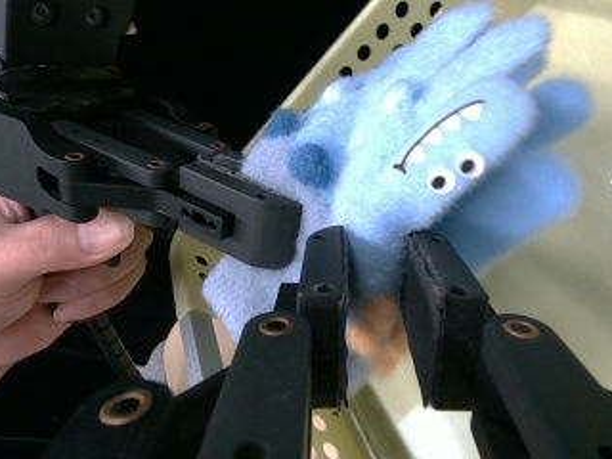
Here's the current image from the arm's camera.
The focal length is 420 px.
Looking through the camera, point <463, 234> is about 13.0 cm away.
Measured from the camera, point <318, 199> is 12.8 cm away.
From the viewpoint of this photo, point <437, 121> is 10.9 cm away.
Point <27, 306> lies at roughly 18.7 cm from the camera.
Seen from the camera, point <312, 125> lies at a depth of 13.1 cm.
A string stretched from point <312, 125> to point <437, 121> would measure 4.0 cm.
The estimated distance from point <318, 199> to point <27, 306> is 14.4 cm.
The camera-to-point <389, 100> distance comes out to 12.2 cm.
